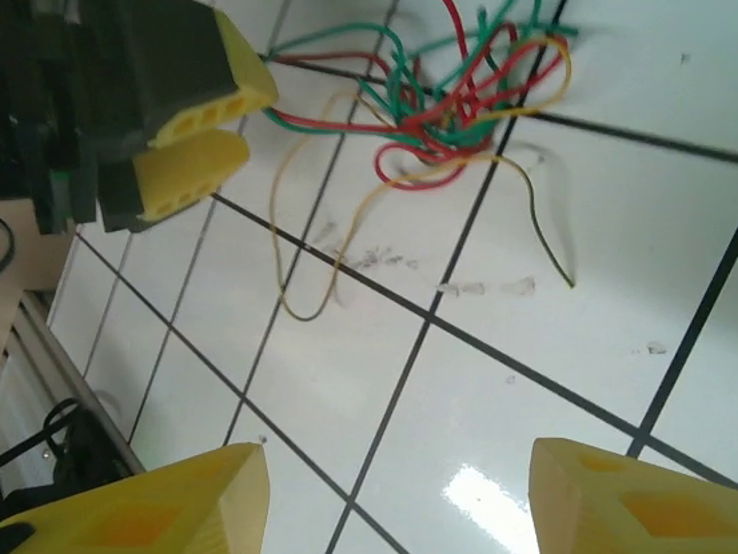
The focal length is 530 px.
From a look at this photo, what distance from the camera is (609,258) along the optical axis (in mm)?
196

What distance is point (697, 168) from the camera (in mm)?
180

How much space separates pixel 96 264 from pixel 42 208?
29.9cm

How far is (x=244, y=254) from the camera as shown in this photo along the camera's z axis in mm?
340

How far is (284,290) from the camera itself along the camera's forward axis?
31.1cm

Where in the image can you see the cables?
(454, 108)

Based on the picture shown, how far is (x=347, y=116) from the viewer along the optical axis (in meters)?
0.298

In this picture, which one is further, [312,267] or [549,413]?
[312,267]

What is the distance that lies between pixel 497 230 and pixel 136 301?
311 mm

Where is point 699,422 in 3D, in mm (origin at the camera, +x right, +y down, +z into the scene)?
(110, 48, 170)

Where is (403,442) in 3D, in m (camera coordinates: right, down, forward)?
(0.016, 0.076, 0.243)

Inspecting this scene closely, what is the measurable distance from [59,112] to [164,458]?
0.862 feet

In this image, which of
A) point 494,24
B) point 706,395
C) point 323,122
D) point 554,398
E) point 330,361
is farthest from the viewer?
point 323,122

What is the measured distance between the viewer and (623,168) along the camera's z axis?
7.75 inches

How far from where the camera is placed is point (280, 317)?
0.310m

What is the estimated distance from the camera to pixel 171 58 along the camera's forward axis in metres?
0.190

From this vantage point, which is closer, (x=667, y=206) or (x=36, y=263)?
(x=667, y=206)

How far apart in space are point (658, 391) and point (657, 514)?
12.7 cm
